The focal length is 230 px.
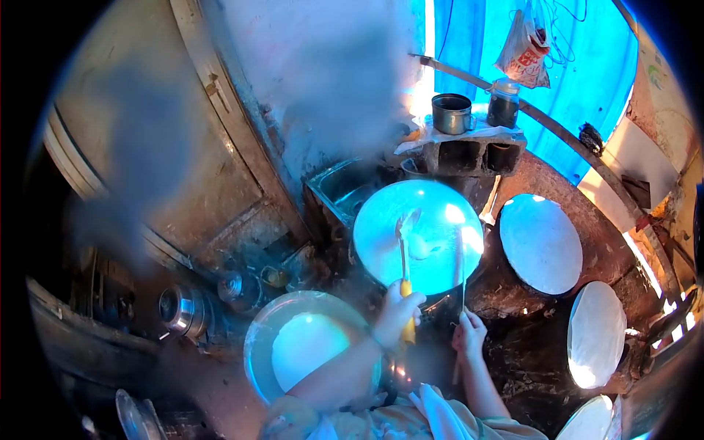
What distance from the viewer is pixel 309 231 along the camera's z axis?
132.6cm

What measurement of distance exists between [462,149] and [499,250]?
407 millimetres

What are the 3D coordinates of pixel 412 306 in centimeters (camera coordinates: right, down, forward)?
(7.2, 11.6, 34.5)

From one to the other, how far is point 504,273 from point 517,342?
0.423 metres

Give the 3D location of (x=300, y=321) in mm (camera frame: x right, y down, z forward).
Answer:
(-268, 349, 835)

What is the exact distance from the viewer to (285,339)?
0.781m

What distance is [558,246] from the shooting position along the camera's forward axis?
528mm

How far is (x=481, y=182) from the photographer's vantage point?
0.812 metres

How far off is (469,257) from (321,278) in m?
1.062

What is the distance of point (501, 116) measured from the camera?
594 millimetres

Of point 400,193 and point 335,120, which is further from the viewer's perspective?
point 335,120

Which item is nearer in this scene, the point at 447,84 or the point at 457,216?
the point at 457,216

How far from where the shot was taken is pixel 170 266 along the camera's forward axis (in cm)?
86.7

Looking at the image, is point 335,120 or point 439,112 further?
point 335,120

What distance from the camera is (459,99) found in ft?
1.945

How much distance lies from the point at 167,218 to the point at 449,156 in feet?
3.972

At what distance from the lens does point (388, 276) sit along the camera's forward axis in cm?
57.2

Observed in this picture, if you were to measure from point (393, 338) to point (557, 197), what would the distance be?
3.075ft

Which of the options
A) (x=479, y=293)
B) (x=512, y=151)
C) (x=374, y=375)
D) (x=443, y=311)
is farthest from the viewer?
(x=443, y=311)

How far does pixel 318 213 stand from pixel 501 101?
107.2cm

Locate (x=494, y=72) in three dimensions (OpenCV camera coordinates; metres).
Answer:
(0.520, -0.662, 0.632)

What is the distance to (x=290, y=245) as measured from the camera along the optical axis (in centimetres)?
143.8

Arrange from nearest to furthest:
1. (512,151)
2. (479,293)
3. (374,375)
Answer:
1. (374,375)
2. (512,151)
3. (479,293)
